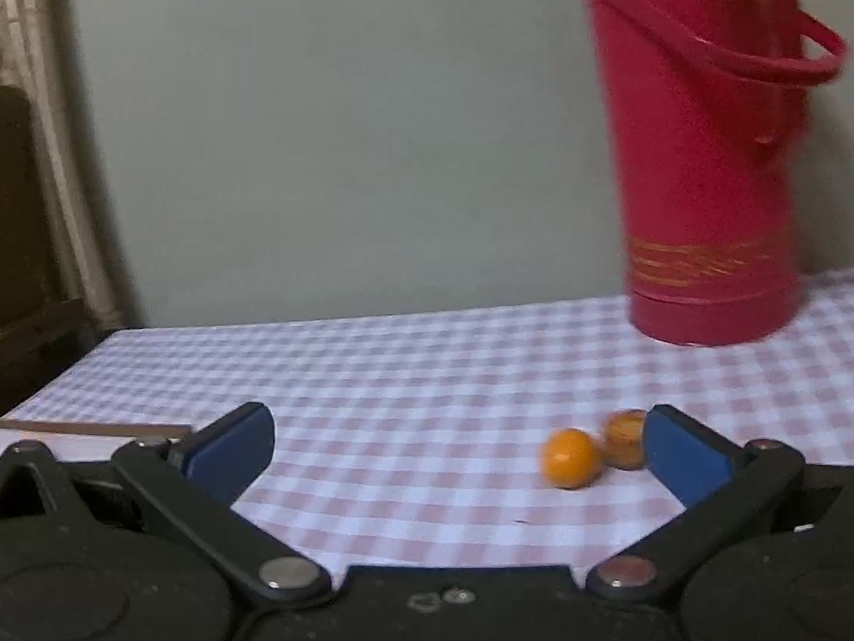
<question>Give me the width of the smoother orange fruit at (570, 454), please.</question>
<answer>Just about 3.1 centimeters.</answer>
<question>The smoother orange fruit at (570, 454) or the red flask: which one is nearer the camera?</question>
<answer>Going with the smoother orange fruit.</answer>
